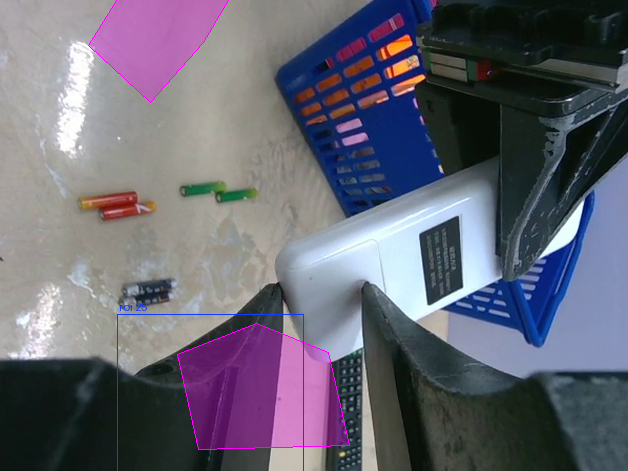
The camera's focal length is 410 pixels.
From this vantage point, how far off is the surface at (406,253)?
14.6 cm
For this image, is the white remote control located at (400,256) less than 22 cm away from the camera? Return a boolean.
true
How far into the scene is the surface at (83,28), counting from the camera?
33.0 cm
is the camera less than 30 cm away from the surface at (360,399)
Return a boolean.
false
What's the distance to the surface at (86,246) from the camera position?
32.7 cm
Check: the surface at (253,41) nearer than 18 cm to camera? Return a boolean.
false
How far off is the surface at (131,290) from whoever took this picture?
34.2 cm
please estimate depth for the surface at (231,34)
42.1 cm
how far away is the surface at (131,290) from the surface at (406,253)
27.2 cm
